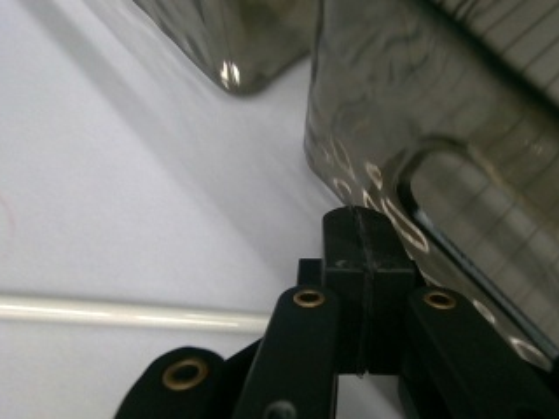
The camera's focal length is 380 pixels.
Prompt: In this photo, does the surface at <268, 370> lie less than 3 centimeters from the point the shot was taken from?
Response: no

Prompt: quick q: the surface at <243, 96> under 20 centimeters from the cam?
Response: yes

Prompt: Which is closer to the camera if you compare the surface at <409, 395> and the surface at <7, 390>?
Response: the surface at <409, 395>

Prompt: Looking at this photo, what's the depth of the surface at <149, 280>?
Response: 11.1 centimeters

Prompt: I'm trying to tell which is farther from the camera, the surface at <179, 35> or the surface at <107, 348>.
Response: the surface at <179, 35>

